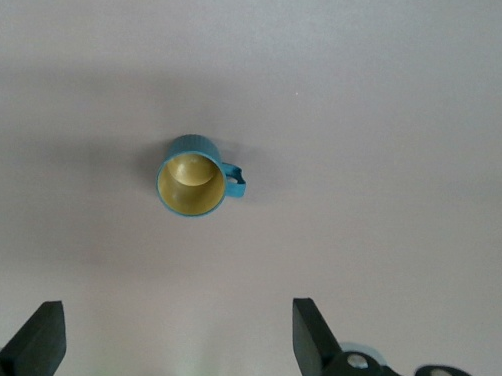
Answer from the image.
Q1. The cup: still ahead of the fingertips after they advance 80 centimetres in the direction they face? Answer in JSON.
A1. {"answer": false}

